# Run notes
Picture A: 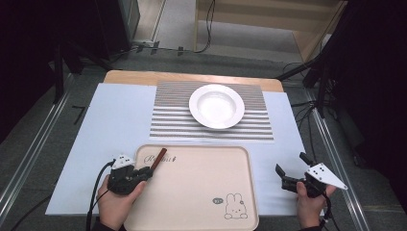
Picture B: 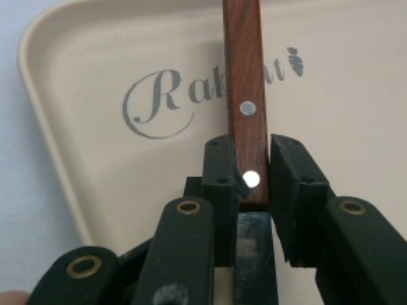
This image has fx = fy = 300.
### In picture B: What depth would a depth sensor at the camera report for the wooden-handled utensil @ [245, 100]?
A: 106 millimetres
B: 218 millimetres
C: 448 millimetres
A

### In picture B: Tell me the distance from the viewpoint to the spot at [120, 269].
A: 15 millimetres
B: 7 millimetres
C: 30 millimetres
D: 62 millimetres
D

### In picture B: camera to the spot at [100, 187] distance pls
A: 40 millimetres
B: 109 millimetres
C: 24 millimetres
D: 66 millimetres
B

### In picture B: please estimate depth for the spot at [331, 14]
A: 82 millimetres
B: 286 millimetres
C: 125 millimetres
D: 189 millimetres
D

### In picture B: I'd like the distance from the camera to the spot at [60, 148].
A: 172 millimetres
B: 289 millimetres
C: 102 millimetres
C

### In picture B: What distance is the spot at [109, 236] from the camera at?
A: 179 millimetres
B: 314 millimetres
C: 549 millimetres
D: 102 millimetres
D

